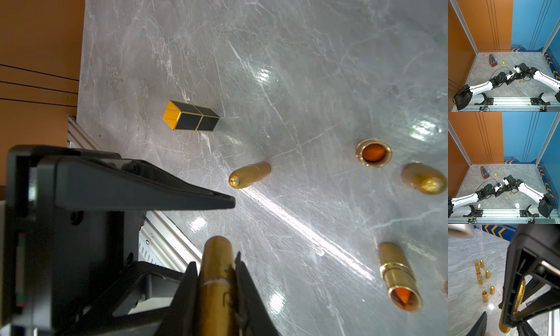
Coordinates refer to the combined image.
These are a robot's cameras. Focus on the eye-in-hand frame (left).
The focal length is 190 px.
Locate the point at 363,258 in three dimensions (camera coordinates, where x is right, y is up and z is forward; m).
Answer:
(0.134, -0.081, 0.188)

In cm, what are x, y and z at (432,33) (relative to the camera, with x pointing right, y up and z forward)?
(15.8, 9.5, 14.7)

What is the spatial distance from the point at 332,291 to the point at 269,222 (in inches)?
3.48

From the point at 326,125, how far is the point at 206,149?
15.4 centimetres

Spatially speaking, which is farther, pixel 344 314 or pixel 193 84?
pixel 193 84

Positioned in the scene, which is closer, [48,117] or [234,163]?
[234,163]

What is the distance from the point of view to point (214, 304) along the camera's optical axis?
0.224 ft

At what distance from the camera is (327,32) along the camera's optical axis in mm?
181

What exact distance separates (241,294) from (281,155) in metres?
0.166

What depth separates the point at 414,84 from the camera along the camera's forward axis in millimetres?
155

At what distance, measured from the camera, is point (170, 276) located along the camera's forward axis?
5.15 inches

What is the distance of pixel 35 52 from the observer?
16.40 inches

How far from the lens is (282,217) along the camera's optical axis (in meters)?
0.226

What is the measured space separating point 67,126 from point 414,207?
29.12 inches

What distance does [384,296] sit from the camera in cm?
18.3

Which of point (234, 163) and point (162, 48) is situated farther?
point (162, 48)

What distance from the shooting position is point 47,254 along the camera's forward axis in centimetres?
8.1
